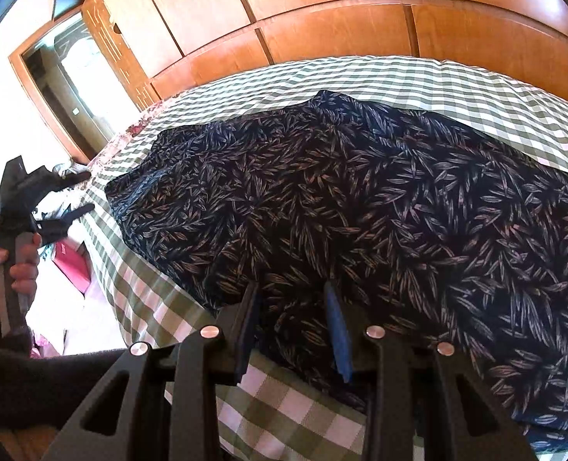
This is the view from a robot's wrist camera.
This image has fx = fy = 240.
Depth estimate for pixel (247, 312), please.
9.6 cm.
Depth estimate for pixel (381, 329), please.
7.6 cm.
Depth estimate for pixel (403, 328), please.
10.7 cm.
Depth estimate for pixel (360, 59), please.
38.2 cm.
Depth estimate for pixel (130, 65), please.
148.2 cm.
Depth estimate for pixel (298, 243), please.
15.7 cm.
